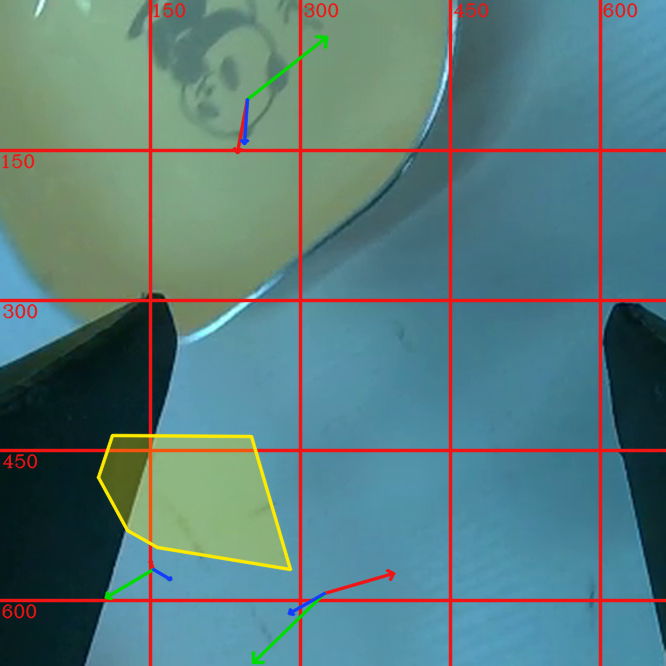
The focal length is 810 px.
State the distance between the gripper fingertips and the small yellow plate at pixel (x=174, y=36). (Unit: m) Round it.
0.11 m

